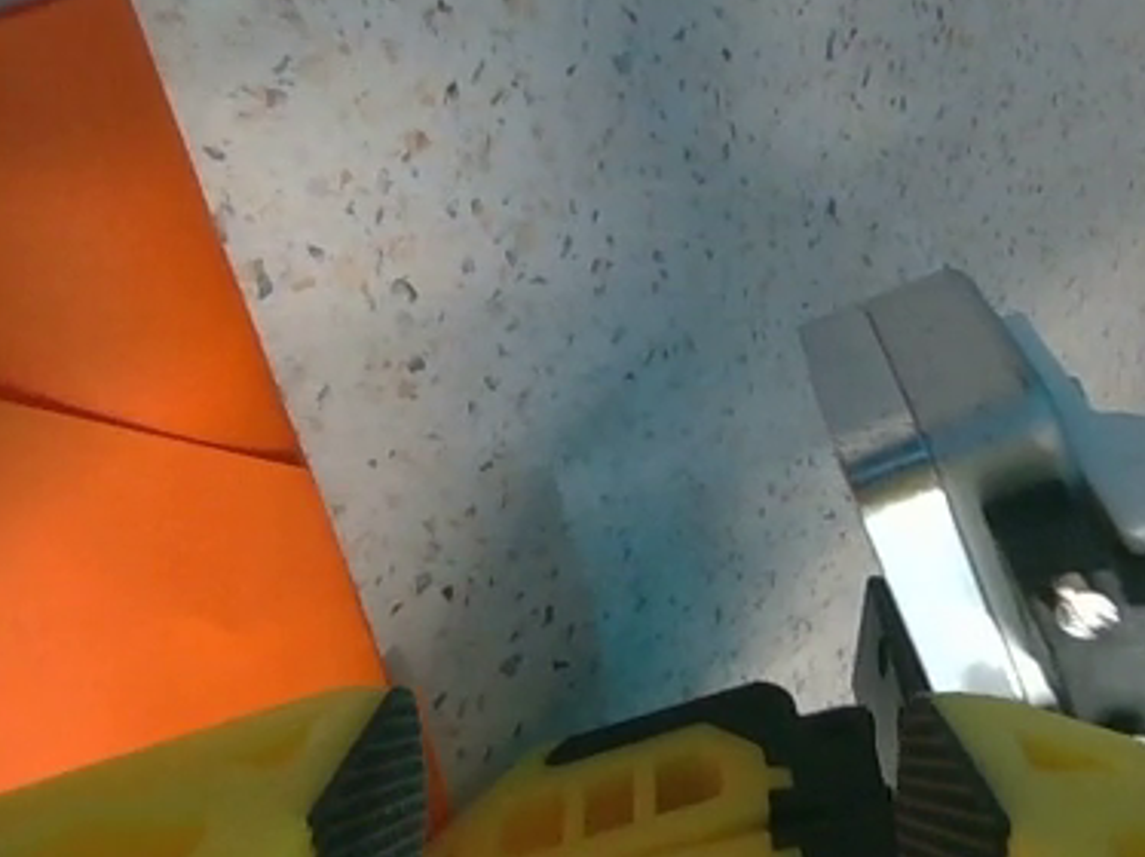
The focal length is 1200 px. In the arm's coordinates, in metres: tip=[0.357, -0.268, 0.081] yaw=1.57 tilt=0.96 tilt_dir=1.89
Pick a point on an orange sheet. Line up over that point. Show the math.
Orange sheet: pixel (1, 540)
Going straight down, the gripper lands at: (193, 546)
Gap right in the picture ≈ -0.020 m
Gap up in the picture ≈ 0.007 m
Picture right, in the arm's axes = (cos(yaw), sin(yaw)) = (cos(1.57), sin(1.57)) = (0.001, 1.000)
Picture up, in the arm's axes = (-sin(yaw), cos(yaw)) = (-1.000, 0.001)
Move = gap right × picture right + gap up × picture up = -0.020 × (0.001, 1.000) + 0.007 × (-1.000, 0.001) = (-0.007, -0.020) m
Target = tip + move = (0.357, -0.268) + (-0.007, -0.020) = (0.350, -0.288) m
Distance to move = √((-0.007)² + (-0.020)²) = 0.021 m
Lined up before the move (within 0.02 m)? 0.021 ≥ 0.02, so no
